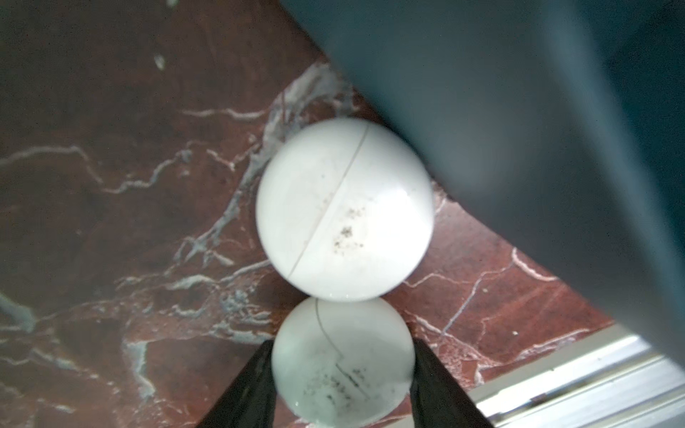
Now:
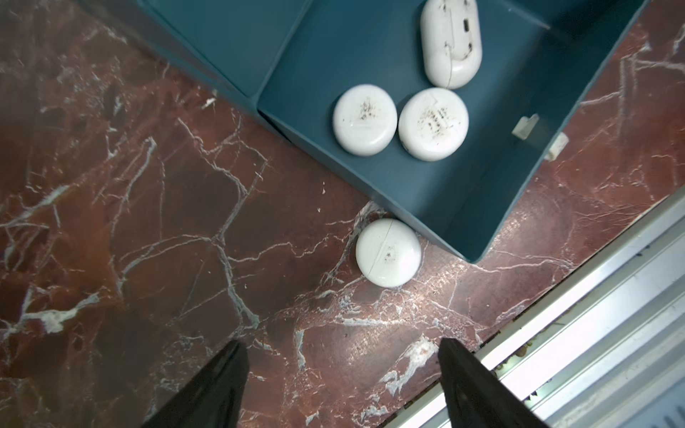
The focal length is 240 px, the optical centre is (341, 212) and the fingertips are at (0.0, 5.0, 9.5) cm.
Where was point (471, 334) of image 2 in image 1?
[469, 371]
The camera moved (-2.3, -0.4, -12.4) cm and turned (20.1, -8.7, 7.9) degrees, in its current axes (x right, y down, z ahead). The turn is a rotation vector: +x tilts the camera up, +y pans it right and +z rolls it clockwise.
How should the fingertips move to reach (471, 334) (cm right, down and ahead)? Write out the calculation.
Match in image 1: (469, 371)
Lens distortion: small
With the camera's turn undone = (469, 371) rotated by (-20.1, 8.7, -7.9) degrees = (633, 541)
Disparity in y = 541 − 334 = 207 px
Pixels from centre = 541 − 212 = 329 px
Depth = (focal length × move down − pixels from centre × move ahead) ÷ disparity = (240 × (-0.4) − 329 × (-12.4)) ÷ 207 = (-96 − (-4079.6)) ÷ 207 = 3983.6 ÷ 207 = 19.2 cm
Right of the camera ≈ 10.4 cm
Down from the camera ≈ 9.1 cm
From the fingertips = (right, down, depth) − fingertips = (10.4, 9.1, 19.2) − (0.0, 5.0, 9.5) = (10.4, 4.1, 9.7) cm
Is that point where the fingertips would close? no
